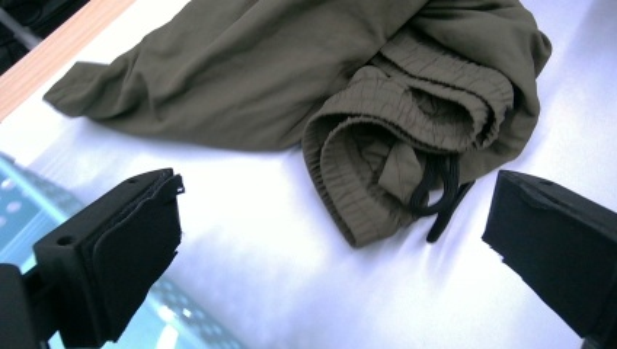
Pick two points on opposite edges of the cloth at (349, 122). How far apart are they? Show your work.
True size: about 34.1 cm
Edge pixels: (101, 122), (534, 122)
Apparent size = 534 - 101 = 433 px
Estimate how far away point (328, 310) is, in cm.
20.4
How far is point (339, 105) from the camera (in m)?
0.199
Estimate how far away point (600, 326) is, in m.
0.063
